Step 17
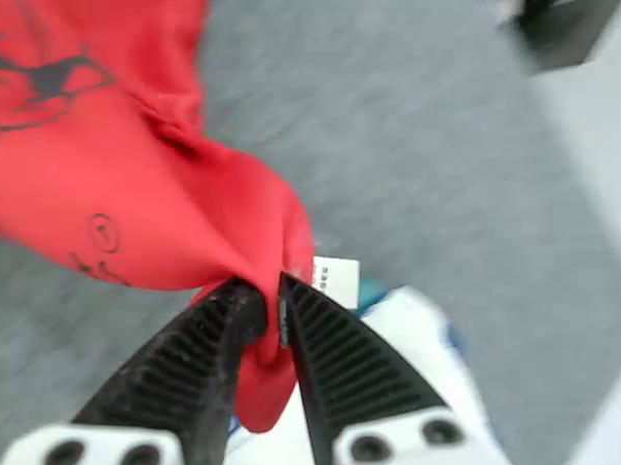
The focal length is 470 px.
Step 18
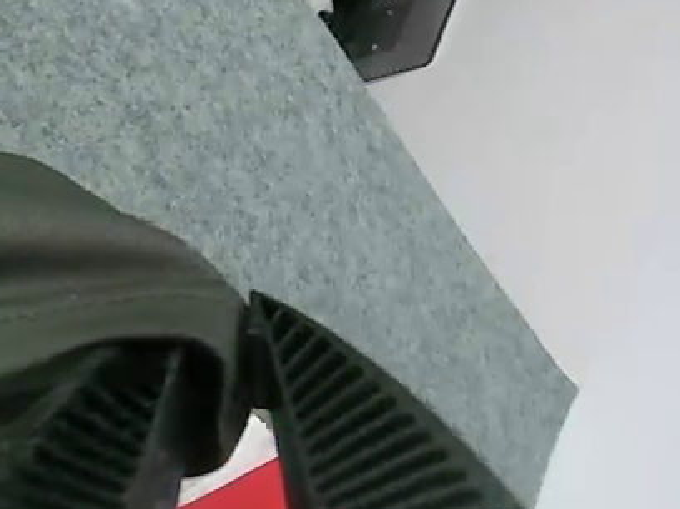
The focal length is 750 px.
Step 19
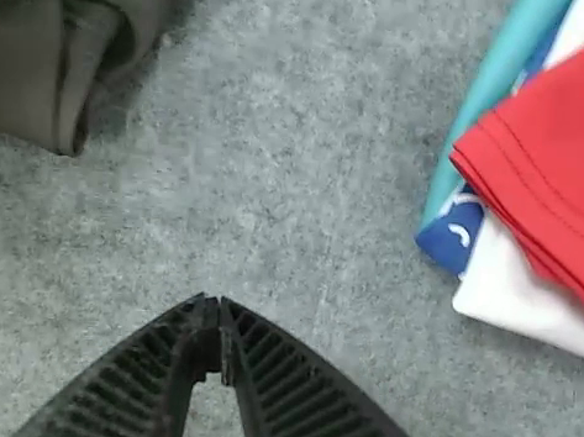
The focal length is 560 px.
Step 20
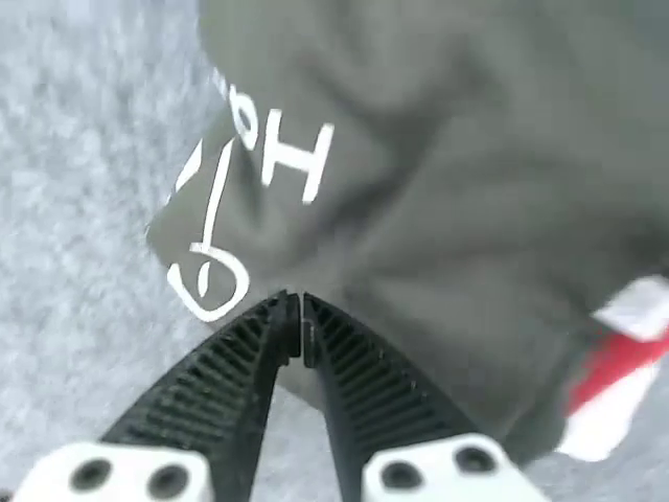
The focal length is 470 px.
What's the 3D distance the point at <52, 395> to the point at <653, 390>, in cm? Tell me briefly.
Approximately 30.9 cm.

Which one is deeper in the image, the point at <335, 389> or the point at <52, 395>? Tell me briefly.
The point at <52, 395>, I'd say.

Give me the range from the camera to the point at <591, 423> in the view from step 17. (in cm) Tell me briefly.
Depth: 51.8 cm.

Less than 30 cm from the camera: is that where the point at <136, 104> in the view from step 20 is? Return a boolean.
true

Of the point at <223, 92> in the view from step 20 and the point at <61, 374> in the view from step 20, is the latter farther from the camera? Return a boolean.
true

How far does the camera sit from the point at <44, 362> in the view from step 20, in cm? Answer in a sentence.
The camera is 23.2 cm from the point at <44, 362> in the view from step 20.

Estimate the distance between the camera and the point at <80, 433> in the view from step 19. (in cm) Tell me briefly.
Looks like 8.6 cm.

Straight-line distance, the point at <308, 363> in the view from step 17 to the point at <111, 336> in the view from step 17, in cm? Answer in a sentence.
My estimate is 20.8 cm.

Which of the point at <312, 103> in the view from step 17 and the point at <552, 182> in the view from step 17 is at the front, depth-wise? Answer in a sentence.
The point at <312, 103> in the view from step 17 is closer to the camera.

